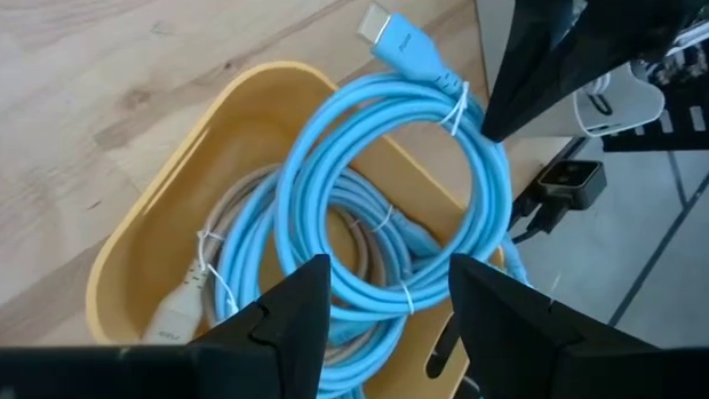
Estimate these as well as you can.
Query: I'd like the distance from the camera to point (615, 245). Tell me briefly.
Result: The distance from the camera to point (615, 245) is 83.5 inches.
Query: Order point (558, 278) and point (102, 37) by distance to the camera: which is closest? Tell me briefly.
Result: Measured from the camera, the closer of point (558, 278) and point (102, 37) is point (102, 37).
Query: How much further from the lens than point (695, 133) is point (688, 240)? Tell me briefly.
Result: Behind point (695, 133), at a greater camera distance, sits point (688, 240), by 76.0 inches.
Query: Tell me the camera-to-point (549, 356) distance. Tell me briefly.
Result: The range from the camera to point (549, 356) is 2.4 inches.
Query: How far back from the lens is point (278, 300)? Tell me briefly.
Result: The camera is separated from point (278, 300) by 2.9 inches.
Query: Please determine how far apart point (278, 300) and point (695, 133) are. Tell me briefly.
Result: Straight-line distance, point (278, 300) to point (695, 133): 32.0 inches.
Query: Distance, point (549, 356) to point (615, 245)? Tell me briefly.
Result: Taking depth into account, point (549, 356) and point (615, 245) are 100.3 inches apart.
